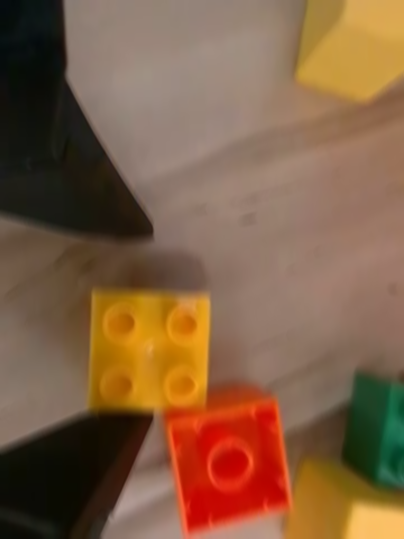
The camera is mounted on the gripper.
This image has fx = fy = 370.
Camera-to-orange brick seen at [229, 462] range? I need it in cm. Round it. Approximately 10 centimeters.
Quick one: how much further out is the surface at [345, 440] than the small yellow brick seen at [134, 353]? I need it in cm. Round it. Approximately 3 centimeters.
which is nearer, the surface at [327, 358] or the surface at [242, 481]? The surface at [242, 481].
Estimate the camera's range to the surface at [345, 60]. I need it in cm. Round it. Approximately 12 centimeters.
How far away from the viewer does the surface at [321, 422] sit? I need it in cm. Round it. Approximately 13 centimeters.
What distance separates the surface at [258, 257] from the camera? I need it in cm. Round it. Approximately 12 centimeters.
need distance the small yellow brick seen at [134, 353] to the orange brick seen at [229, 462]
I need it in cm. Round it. Approximately 4 centimeters.
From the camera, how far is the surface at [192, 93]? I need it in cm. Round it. Approximately 12 centimeters.
